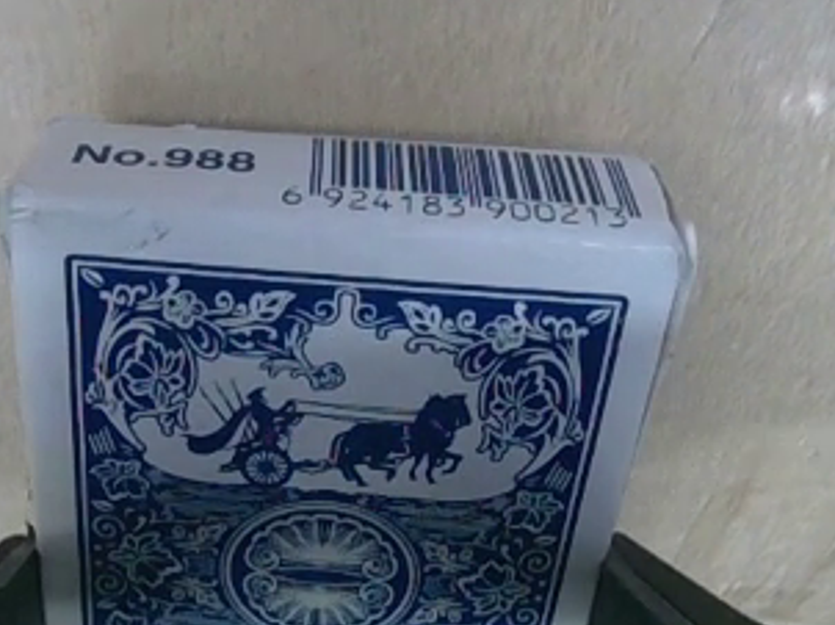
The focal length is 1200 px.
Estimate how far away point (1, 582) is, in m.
0.12
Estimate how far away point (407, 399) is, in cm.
12.1
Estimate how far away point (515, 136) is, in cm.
14.2
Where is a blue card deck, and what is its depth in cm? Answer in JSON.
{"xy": [333, 438], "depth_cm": 12.3}
